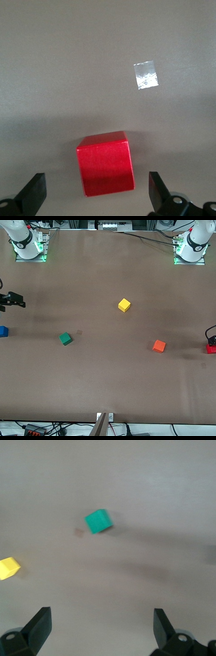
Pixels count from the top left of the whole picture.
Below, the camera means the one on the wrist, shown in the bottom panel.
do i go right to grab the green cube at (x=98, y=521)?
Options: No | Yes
No
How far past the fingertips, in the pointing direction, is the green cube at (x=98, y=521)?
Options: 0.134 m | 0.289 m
0.289 m
